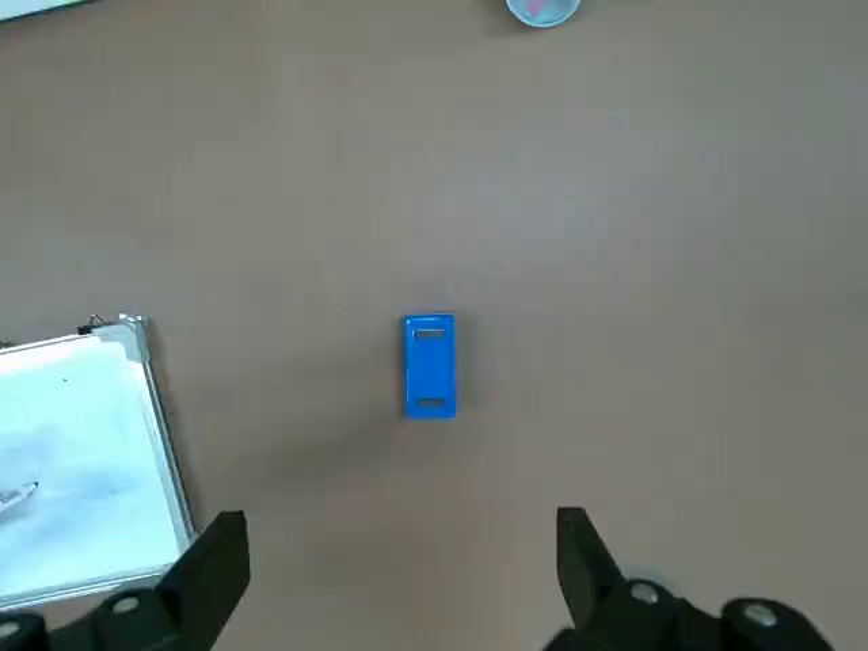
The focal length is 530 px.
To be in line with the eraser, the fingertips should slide 2 millimetres right.
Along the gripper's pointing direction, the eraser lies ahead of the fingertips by 385 millimetres.
